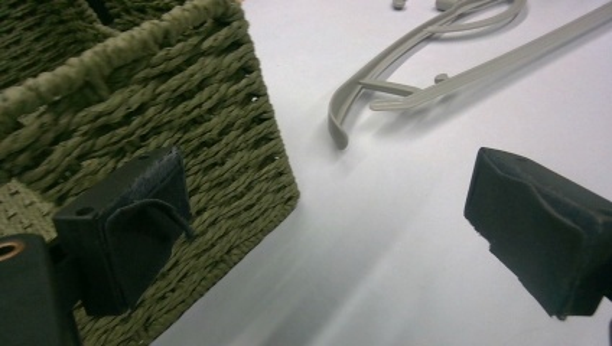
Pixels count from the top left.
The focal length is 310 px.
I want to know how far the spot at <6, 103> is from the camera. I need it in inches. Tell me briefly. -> 3.1 inches.
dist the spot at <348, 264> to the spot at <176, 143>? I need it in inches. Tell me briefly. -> Around 3.9 inches, point to point.
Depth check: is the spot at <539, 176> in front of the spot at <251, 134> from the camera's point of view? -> Yes
